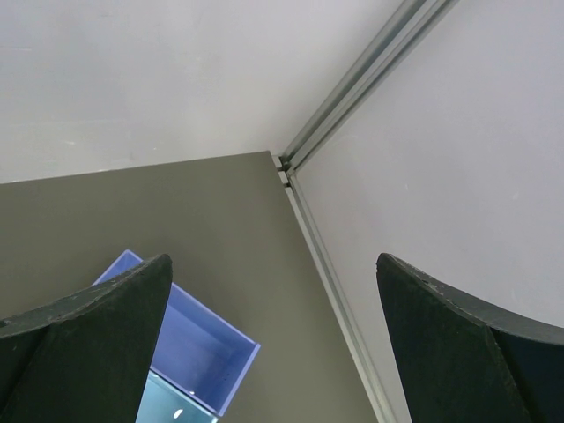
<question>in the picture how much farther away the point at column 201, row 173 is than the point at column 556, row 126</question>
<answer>20 cm</answer>
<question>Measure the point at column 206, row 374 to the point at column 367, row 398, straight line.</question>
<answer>22 cm</answer>
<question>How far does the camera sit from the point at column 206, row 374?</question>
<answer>39 cm</answer>
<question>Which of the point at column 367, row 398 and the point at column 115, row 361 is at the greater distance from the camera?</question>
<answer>the point at column 367, row 398</answer>
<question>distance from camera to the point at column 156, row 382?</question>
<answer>34 cm</answer>
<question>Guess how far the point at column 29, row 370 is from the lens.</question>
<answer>6 cm</answer>
